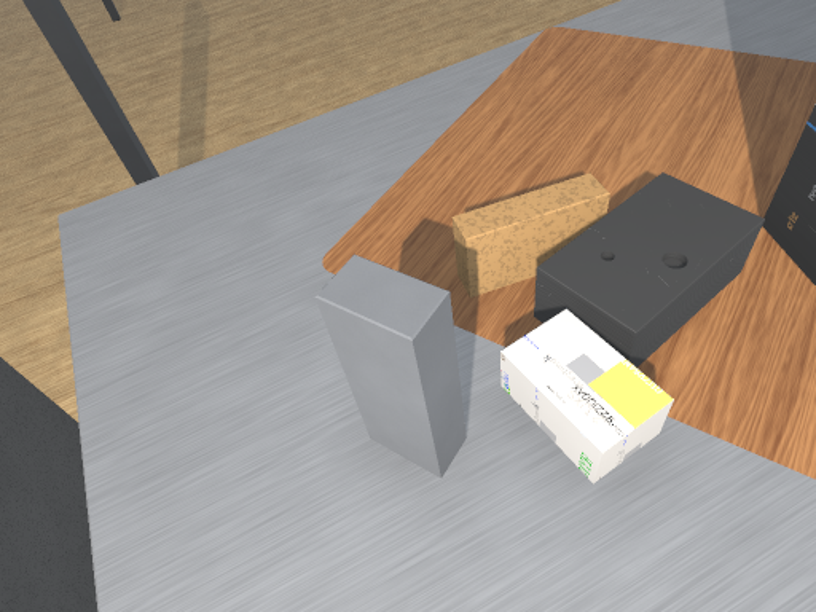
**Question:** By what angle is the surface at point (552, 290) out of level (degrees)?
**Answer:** 90 degrees

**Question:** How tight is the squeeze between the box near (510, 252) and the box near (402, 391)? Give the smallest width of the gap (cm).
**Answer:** 9.5 cm

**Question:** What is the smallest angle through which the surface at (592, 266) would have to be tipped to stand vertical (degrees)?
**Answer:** 89 degrees

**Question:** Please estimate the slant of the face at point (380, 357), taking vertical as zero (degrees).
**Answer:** 0 degrees

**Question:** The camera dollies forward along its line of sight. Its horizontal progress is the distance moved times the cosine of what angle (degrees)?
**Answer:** 49 degrees

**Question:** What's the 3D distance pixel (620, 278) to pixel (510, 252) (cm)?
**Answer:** 7.5 cm

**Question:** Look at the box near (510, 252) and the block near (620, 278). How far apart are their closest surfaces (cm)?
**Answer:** 0.6 cm

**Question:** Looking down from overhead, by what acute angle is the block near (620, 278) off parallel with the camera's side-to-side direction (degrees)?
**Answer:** 39 degrees

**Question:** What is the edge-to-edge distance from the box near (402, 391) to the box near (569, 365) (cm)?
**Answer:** 3.8 cm

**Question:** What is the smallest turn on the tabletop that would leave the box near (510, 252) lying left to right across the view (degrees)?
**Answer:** 18 degrees

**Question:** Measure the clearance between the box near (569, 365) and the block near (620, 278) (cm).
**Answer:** 0.5 cm

